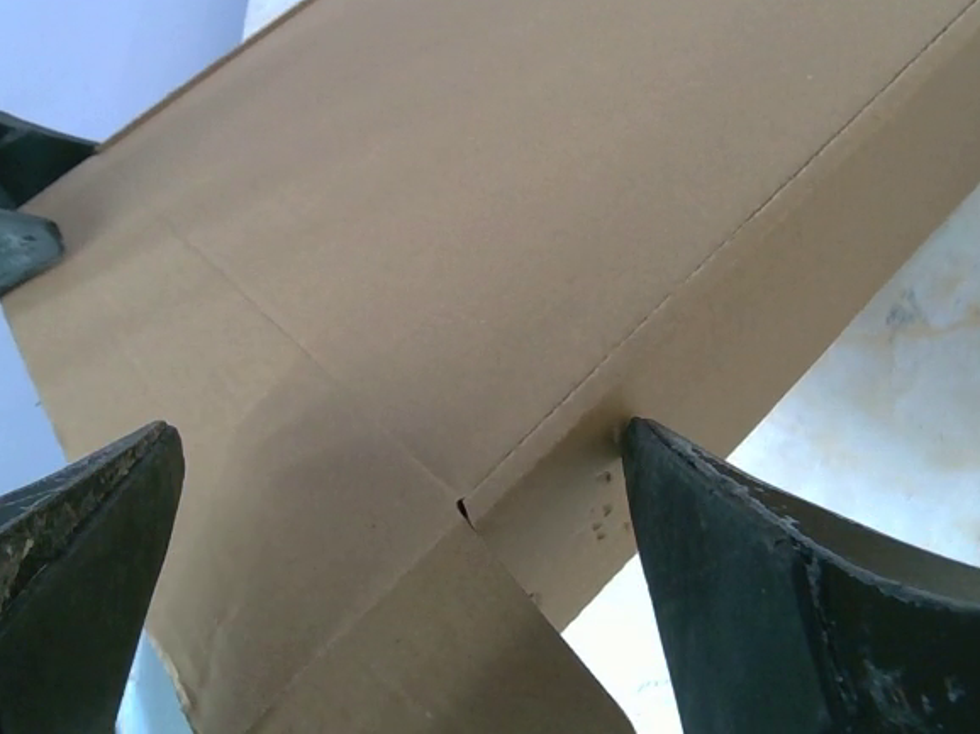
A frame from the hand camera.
The approach depth from the fingertips to the plain brown corrugated cardboard box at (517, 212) is about 2.1 inches.
To be in line with the plain brown corrugated cardboard box, the fingertips should slide 1.1 inches right.
